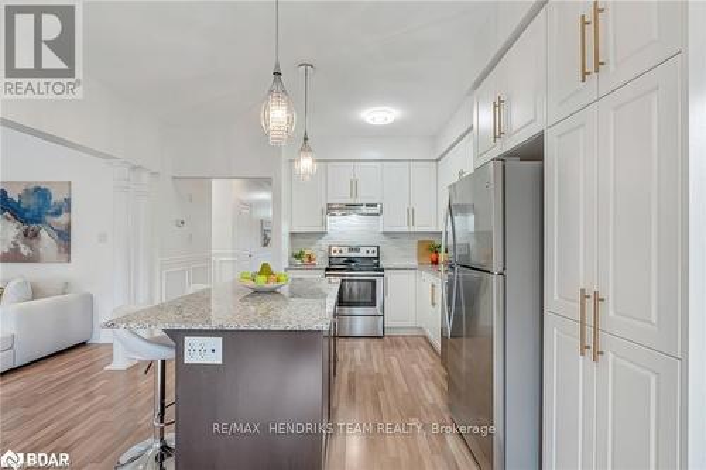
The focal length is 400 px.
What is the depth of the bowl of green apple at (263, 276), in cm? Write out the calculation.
Edge pixels: (238, 277), (289, 277)
True span: about 31.3 cm
Apparent span = 289 - 238 = 51 px
Distance = focal length * true span / apparent span = 400 * 31.3 / 51 = 245.5 cm
